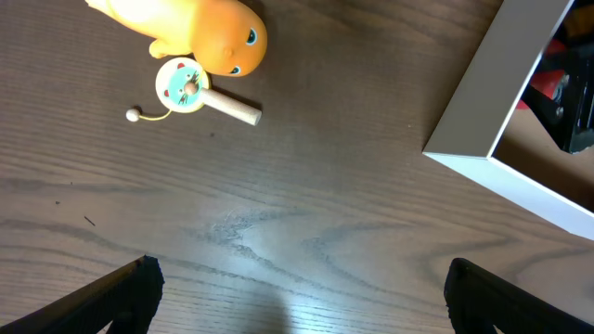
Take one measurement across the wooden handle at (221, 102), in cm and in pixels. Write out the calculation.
Physical size ~ 5.9 cm
Edges: (200, 93), (259, 119)
Size in the image = sqrt((259 - 200)**2 + (119 - 93)**2) = 64 px
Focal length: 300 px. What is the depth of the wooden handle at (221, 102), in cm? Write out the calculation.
Depth = focal length * physical size / size in the image = 300 * 5.9 / 64 = 27.7 cm
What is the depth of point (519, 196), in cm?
26.3
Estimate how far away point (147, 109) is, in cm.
28.7
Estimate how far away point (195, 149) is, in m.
0.292
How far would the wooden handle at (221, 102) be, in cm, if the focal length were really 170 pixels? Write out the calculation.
Depth = focal length * physical size / size in the image = 170 * 5.9 / 64 = 15.7 cm
